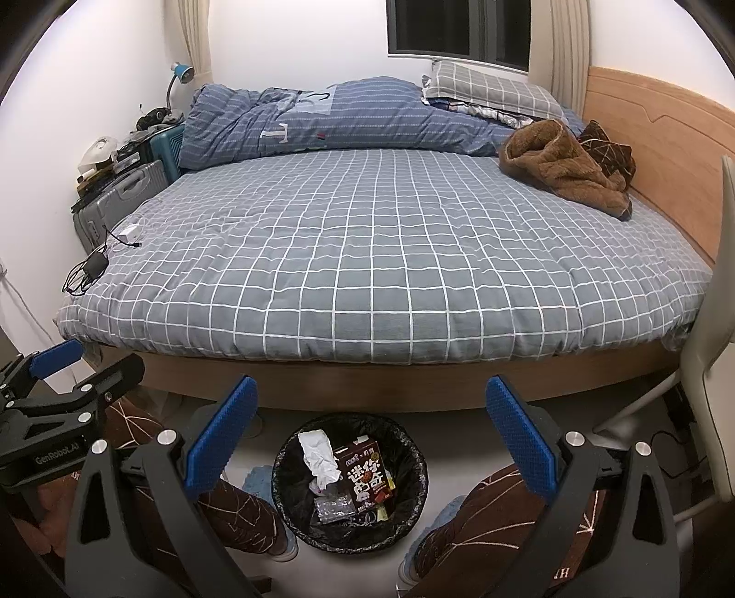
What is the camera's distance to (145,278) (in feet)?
1.35

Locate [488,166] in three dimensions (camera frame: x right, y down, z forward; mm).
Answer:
(405, -473, 865)

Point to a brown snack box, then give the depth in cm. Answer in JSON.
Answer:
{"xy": [368, 472], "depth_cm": 49.0}

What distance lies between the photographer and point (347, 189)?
668mm

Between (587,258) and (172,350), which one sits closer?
(172,350)

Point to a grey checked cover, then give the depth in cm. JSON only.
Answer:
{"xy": [391, 257], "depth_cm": 42.5}

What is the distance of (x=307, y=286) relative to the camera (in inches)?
15.34

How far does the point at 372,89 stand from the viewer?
92.8 centimetres

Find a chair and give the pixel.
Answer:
[721, 321]

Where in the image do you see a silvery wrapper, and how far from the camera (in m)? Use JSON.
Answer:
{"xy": [333, 506], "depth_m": 0.488}

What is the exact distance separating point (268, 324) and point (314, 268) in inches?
4.37

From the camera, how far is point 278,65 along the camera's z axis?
103.5 cm

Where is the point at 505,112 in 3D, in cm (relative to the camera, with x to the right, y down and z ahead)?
(55.3, -78.6, 90.5)

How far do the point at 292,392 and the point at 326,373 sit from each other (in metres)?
0.10

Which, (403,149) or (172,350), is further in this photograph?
(403,149)

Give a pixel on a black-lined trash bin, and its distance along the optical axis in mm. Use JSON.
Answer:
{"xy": [412, 451], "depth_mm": 450}

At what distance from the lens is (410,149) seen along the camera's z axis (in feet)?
3.33

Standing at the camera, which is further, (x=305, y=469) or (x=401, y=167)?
(x=401, y=167)

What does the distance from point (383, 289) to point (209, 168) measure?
1139 mm

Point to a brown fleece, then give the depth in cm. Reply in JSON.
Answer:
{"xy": [565, 169], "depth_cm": 63.8}

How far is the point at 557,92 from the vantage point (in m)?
0.96

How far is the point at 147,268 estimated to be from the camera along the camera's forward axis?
1.416 feet

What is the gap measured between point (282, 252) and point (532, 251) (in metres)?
0.44
